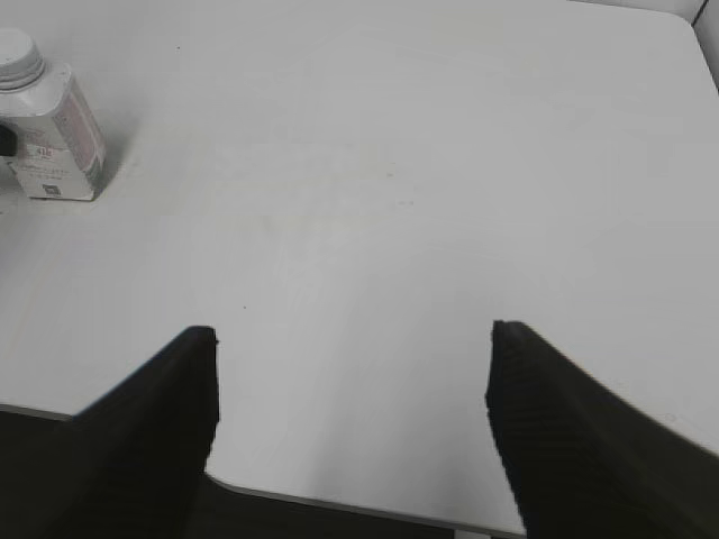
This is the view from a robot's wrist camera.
sideways move needed to align with the bottle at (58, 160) in centimeters? Left by 21.3 centimetres
Looking at the gripper, is the white ribbed cap off to its left or its right? Left
What's the along-axis gap between the gripper tips and the bottle in centimeters? Roughly 30.5 centimetres
Would the white ribbed cap remain out ahead of the end effector after it moves 50 centimetres forward? Answer yes or no. No
